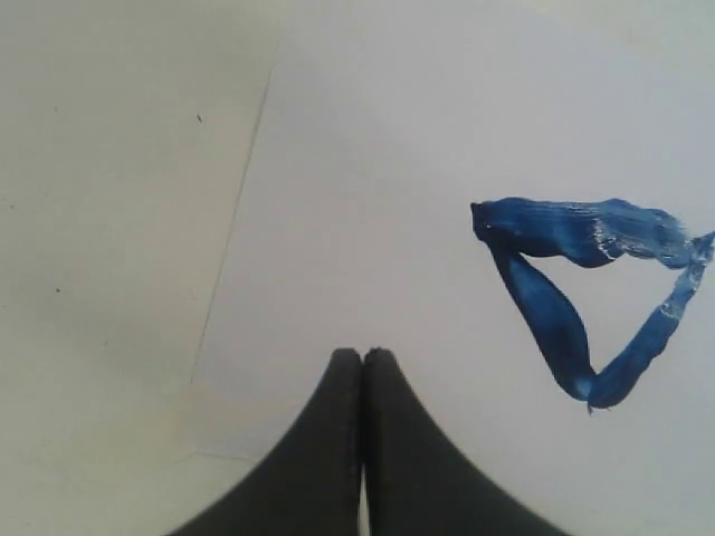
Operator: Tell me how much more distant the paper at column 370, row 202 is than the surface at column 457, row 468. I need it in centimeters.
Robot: 15 centimeters
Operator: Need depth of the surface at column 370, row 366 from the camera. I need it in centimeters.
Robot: 11 centimeters
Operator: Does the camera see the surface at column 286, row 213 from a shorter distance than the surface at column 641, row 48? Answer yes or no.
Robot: Yes
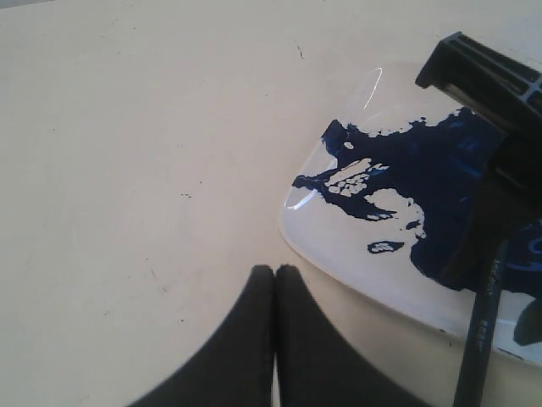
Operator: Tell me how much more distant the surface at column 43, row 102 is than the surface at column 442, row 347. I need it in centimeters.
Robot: 20 centimeters
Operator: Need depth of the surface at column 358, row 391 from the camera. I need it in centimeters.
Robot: 6 centimeters
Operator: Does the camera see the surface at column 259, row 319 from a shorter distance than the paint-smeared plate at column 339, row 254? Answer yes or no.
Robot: Yes
